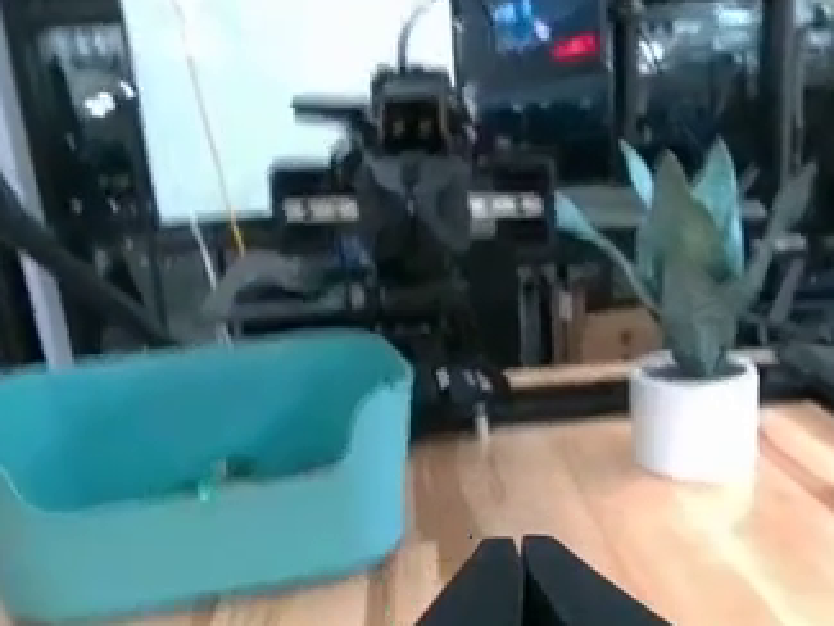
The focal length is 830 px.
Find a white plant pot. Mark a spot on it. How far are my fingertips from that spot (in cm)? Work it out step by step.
Where the fingertips would meet: at (527, 564), depth ≈ 10.9 cm
White plant pot: at (696, 416), depth ≈ 60.4 cm
Forward = object depth − fingertip depth = 60.4 − 10.9 = 49.5 cm
Right of the fingertips ≈ 17.1 cm
Down from the fingertips ≈ -2.3 cm
Total distance = √(forward² + right² + down²) = √(49.5² + 17.1² + (-2.3)²) = 52.4 cm
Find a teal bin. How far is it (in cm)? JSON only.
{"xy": [183, 475], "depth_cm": 61.8}
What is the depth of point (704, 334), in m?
0.605
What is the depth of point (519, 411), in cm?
76.8
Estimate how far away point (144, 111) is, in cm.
291.3
